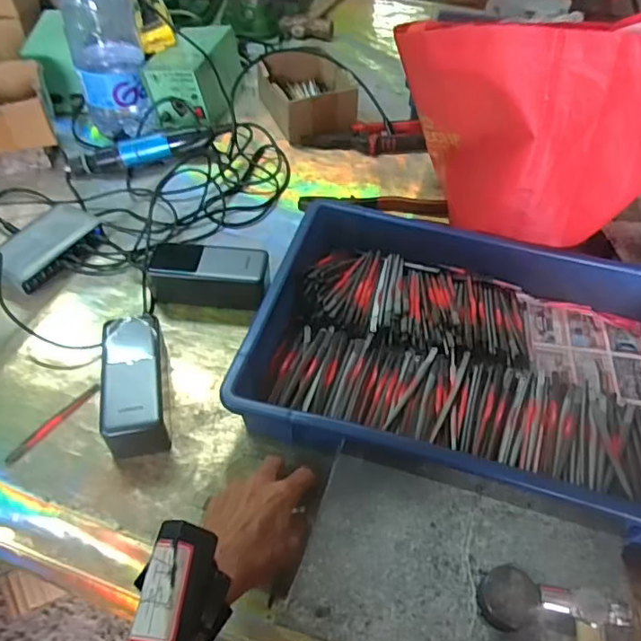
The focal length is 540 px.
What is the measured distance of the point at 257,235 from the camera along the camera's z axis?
696mm

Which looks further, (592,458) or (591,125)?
(591,125)

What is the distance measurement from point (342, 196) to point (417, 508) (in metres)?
0.44

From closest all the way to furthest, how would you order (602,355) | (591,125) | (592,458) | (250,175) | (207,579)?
(207,579) < (592,458) < (591,125) < (602,355) < (250,175)

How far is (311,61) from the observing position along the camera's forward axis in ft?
2.84

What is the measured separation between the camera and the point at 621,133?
0.54 meters

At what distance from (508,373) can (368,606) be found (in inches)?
9.71

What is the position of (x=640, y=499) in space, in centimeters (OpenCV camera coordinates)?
(27.1, 15.2, 45.6)

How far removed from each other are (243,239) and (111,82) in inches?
12.12

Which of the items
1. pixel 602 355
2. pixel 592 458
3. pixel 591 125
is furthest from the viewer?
pixel 602 355

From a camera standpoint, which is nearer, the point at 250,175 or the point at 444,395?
the point at 444,395

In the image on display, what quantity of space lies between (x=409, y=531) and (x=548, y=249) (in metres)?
0.34

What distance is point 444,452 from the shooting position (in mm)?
459

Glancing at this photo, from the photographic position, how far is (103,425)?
18.20 inches

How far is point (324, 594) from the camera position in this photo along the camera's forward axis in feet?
1.26

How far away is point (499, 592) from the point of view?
14.42 inches

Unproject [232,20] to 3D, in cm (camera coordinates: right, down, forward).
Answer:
(-17.1, -58.6, 104.7)

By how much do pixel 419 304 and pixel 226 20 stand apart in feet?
2.60

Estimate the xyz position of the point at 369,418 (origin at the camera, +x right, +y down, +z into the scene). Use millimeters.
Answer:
(46, 91, 502)

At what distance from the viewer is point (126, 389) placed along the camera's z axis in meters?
0.48

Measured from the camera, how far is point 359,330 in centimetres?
55.7

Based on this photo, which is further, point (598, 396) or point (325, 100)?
point (325, 100)

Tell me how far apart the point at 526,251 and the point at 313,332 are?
0.828 ft
